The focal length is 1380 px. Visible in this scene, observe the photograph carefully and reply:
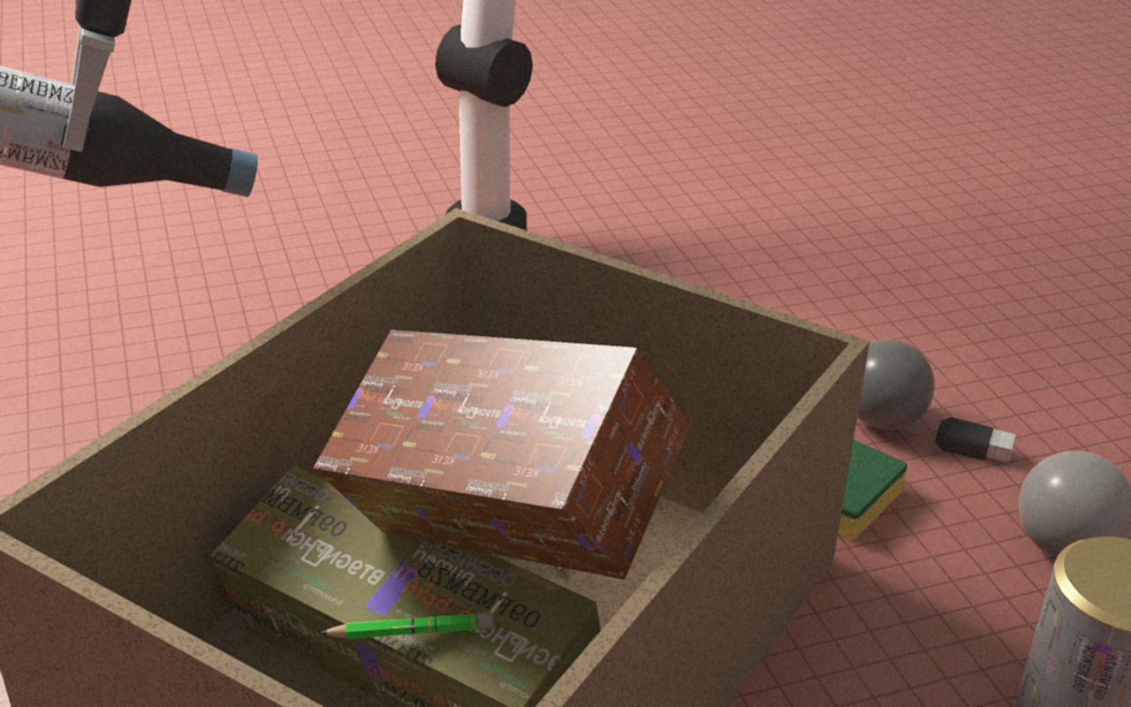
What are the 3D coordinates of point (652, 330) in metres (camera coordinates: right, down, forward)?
(0.056, -0.014, 0.885)

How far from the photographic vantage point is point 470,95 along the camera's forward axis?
115.1cm

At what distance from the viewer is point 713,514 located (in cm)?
67.4

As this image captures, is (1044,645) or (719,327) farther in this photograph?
(719,327)

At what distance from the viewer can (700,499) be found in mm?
931

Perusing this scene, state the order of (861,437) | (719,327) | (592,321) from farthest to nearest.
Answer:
(861,437)
(592,321)
(719,327)

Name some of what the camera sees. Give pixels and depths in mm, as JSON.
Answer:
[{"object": "pencil", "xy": [413, 626], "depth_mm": 717}, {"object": "box", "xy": [377, 575], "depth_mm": 760}]

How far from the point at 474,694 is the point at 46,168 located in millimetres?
430

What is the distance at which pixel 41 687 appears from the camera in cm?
69.1

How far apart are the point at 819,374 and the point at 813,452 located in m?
0.067

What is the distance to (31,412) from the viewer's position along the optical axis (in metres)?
1.023

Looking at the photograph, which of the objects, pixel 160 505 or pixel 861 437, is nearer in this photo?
pixel 160 505

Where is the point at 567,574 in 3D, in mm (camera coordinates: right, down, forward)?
(1, 141, 881)

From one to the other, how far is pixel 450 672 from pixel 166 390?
17.31 inches

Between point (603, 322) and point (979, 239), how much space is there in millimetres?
523

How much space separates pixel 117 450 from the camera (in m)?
0.719

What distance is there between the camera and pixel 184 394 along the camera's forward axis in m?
0.751

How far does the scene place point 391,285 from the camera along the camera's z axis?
2.915 ft
